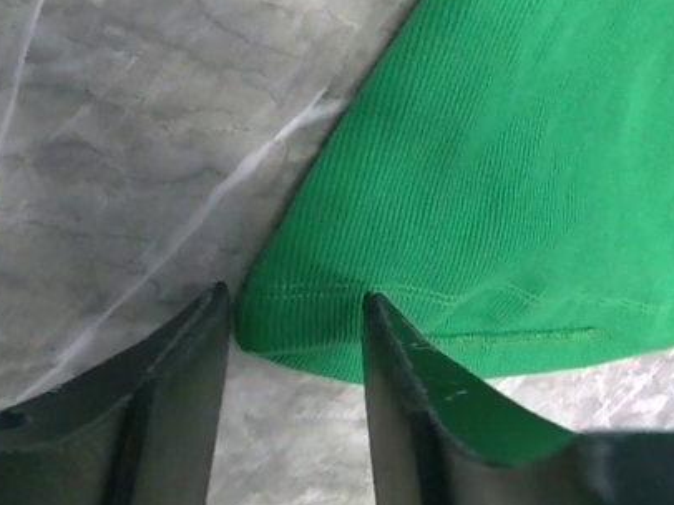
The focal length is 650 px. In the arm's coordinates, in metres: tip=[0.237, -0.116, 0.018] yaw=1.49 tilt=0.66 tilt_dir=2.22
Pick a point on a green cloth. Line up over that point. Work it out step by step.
Green cloth: at (590, 163)
Going straight down, the gripper lands at: (280, 290)
Gap right in the image: about 0.098 m
Gap up in the image: about 0.016 m
Image right, in the arm's axes = (cos(yaw), sin(yaw)) = (cos(1.49), sin(1.49)) = (0.081, 0.997)
Image up, in the arm's axes = (-sin(yaw), cos(yaw)) = (-0.997, 0.081)
Move = gap right * image right + gap up * image up = 0.098 * (0.081, 0.997) + 0.016 * (-0.997, 0.081) = (-0.008, 0.099) m
Goal = tip + move = (0.237, -0.116) + (-0.008, 0.099) = (0.229, -0.017) m
Length of the move = sqrt((-0.008)^2 + 0.099^2) = 0.099 m
Lined up before moving (within 0.02 m)? 0.099 >= 0.02, so no
